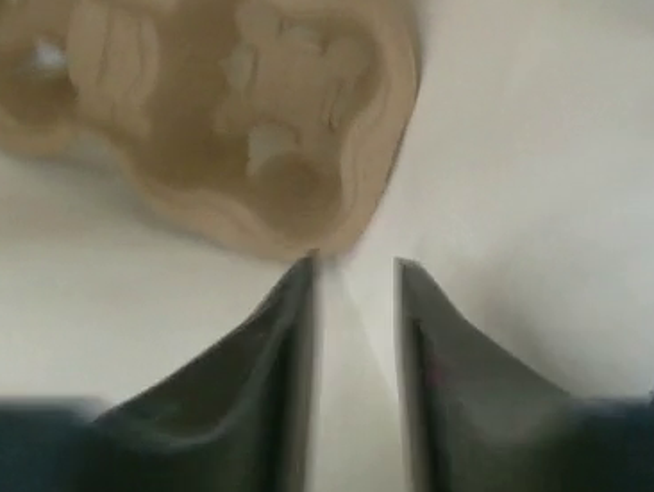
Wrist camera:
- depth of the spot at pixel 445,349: 10.0 cm
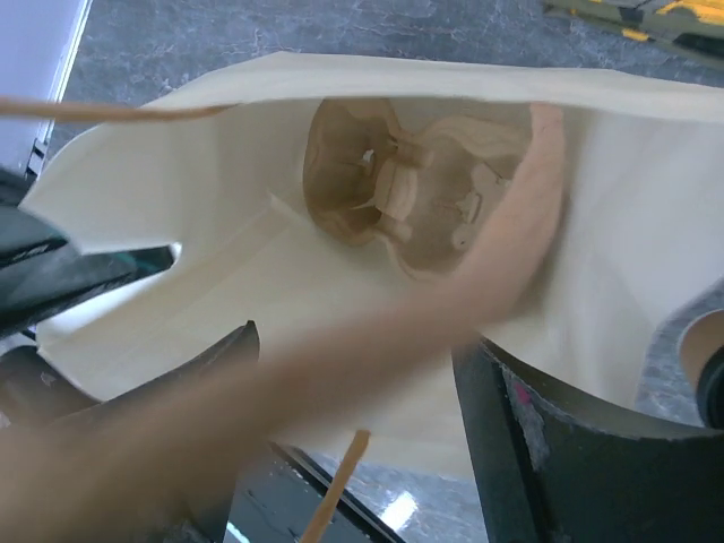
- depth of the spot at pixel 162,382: 9.5 cm
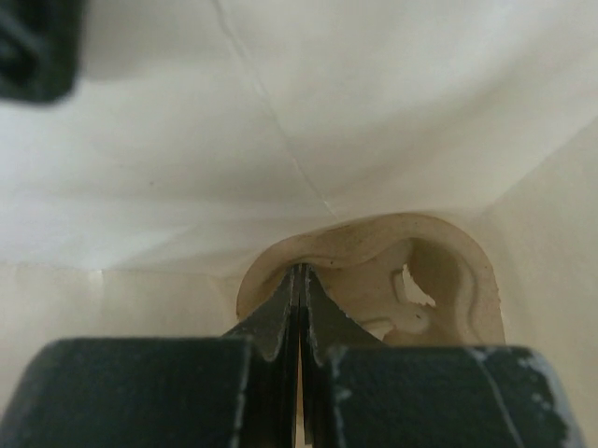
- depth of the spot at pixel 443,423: 2.9 cm
